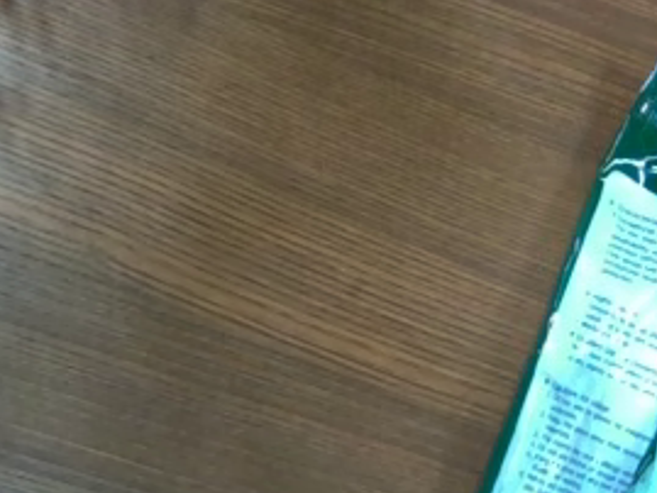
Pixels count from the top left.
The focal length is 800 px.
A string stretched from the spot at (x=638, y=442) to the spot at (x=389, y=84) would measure 6.0 inches.
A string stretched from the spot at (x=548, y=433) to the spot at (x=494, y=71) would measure 5.0 inches.
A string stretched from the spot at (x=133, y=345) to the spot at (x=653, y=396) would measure 7.1 inches.
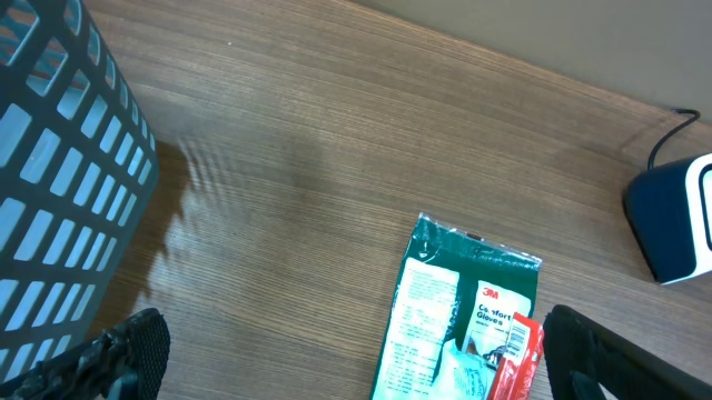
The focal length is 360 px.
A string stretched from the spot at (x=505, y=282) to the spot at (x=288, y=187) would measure 9.2 inches.
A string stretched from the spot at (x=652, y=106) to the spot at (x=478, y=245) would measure 12.5 inches.
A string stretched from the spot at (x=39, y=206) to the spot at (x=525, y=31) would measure 18.4 inches.
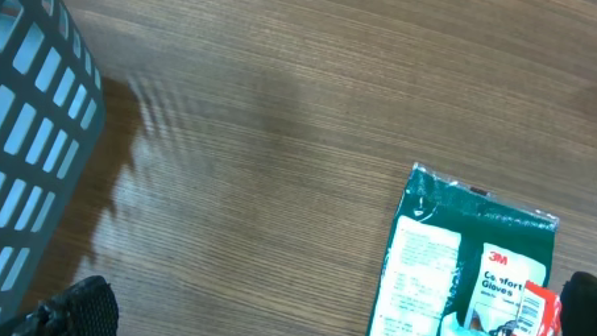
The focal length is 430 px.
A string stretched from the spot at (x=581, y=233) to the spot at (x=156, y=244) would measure 14.0 inches.
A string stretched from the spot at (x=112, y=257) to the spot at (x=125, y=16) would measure 8.1 inches.
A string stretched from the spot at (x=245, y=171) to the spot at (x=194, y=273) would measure 3.4 inches.
